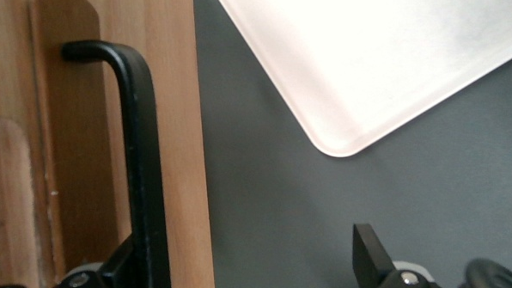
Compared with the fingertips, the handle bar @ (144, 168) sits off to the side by 3.7 centimetres to the left.
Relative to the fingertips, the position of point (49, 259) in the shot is lower.
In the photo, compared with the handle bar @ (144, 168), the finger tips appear lower.
